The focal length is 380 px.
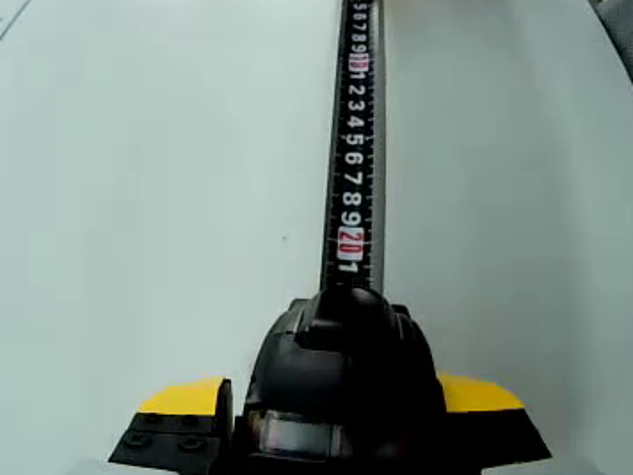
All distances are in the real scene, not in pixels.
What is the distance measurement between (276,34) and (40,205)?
181mm

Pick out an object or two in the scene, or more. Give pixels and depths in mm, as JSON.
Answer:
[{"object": "blade", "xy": [354, 127], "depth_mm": 179}, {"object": "black tape measure case", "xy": [336, 429], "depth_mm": 69}]

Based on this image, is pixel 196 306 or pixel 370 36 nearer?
pixel 196 306

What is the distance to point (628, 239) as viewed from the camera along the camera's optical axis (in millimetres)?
155

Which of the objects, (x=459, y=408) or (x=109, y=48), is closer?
(x=459, y=408)

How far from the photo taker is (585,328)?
14.4 centimetres

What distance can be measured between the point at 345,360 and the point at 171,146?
0.509 feet

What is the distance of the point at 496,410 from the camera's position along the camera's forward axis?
79 mm

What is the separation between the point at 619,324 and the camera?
14.2 cm

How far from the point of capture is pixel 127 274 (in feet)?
0.54

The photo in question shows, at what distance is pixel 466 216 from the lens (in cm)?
16.6

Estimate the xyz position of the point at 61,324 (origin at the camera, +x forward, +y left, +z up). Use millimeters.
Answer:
(159, 131, -48)

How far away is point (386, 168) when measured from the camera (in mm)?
175

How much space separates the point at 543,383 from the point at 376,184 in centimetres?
12.2

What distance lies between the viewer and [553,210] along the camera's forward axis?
16.4 centimetres

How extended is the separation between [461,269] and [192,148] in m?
0.14

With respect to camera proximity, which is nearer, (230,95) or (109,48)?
(230,95)

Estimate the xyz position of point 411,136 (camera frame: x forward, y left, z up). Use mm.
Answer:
(181, -48, 51)
